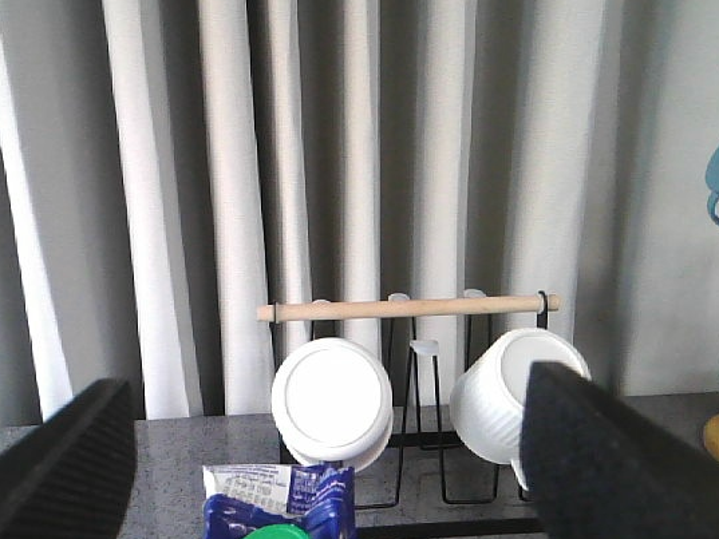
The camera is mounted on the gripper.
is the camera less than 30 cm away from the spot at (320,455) no
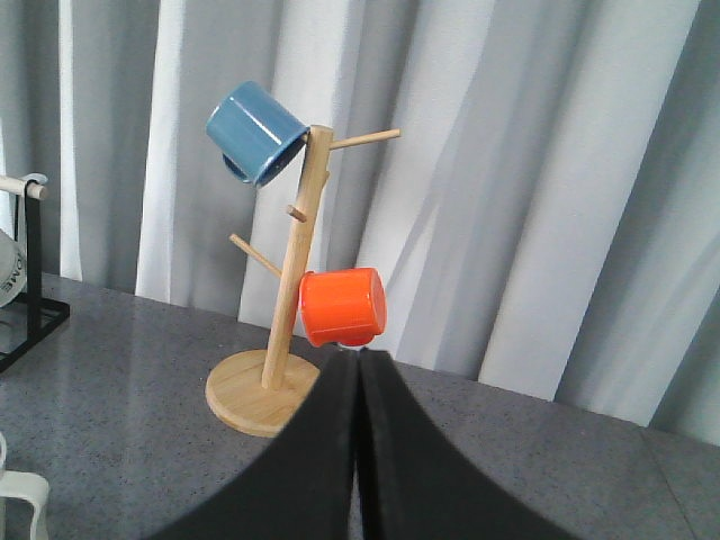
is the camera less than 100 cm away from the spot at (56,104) yes
